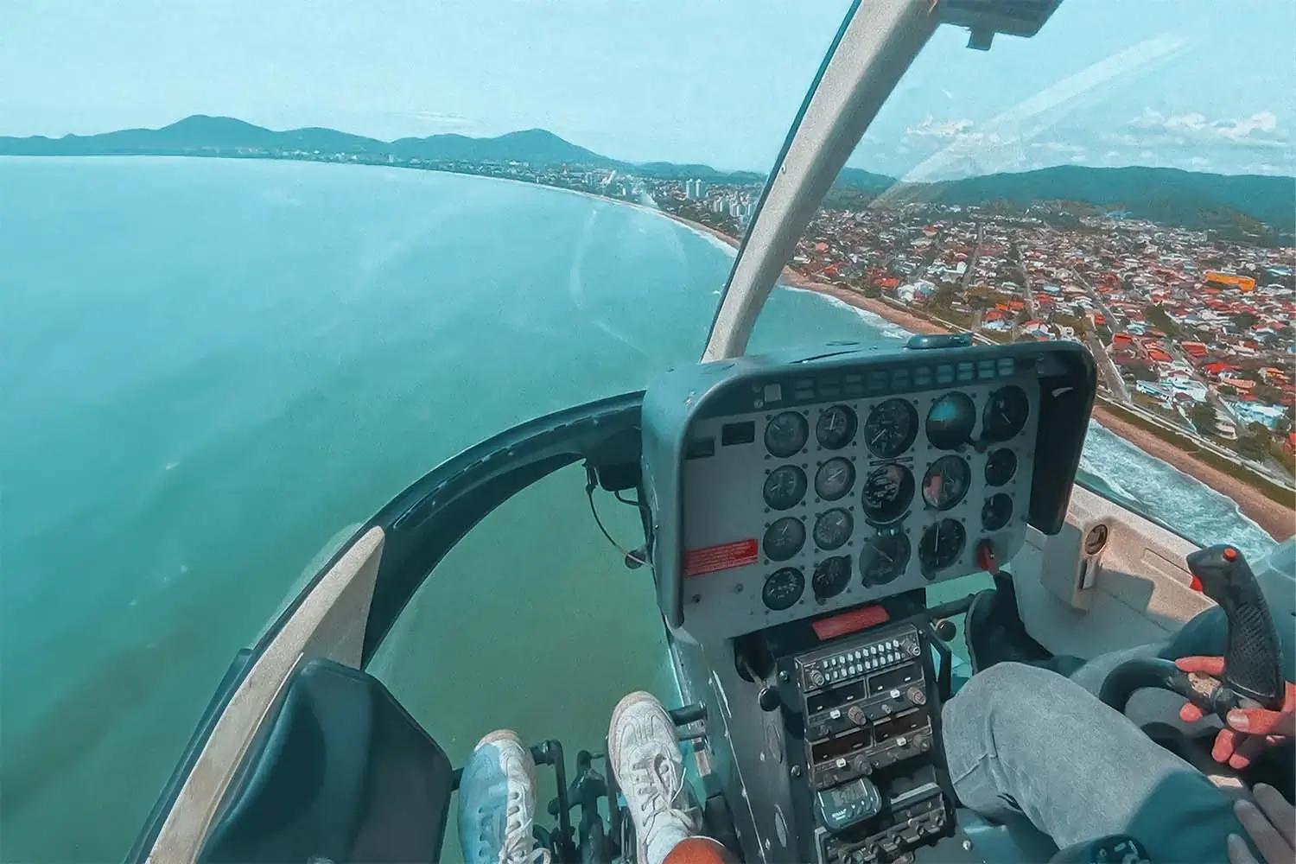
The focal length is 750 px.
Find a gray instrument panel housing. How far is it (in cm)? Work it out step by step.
Pixel: (858, 389)
Edges: (644, 509), (1091, 397)
Size in the image = sqrt((1091 - 644)^2 + (509 - 397)^2) = 461 px
Physical size: about 61.0 cm
Distance from the camera = focal length * physical size / size in the image = 750 * 61.0 / 461 = 99.2 cm
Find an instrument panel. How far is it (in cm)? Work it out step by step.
Pixel: (852, 486)
Edges: (678, 550), (1038, 414)
Size in the image = sqrt((1038 - 678)^2 + (550 - 414)^2) = 385 px
Physical size: about 55.1 cm
Distance from the camera = focal length * physical size / size in the image = 750 * 55.1 / 385 = 107.3 cm
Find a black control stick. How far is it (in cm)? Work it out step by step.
Pixel: (1239, 651)
Edges: (1122, 710), (1260, 591)
Size in the image = sqrt((1260 - 1122)^2 + (710 - 591)^2) = 182 px
Physical size: about 16.9 cm
Distance from the camera = focal length * physical size / size in the image = 750 * 16.9 / 182 = 69.6 cm
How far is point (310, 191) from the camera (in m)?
1.165
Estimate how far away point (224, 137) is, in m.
0.978
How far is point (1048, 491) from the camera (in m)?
1.127
